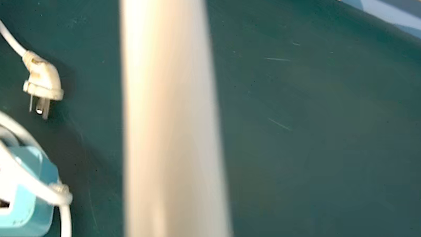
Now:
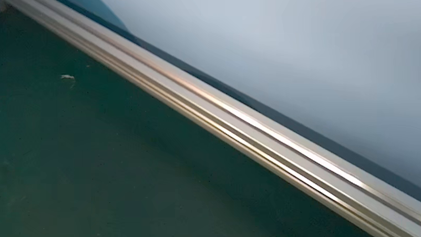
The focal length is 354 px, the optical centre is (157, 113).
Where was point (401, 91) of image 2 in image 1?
out of view
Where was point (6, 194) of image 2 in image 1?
[63, 16]
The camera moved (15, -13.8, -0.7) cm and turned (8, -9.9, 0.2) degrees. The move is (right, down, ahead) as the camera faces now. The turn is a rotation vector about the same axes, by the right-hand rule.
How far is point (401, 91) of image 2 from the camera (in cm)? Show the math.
Match in image 1: out of view, so can't triangulate
Estimated depth ~ 27.9 cm
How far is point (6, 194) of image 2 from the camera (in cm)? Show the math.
Match in image 1: (63, 16)
Lens distortion: small, but non-square pixels can throw off triangulation
Estimated depth ~ 43.6 cm
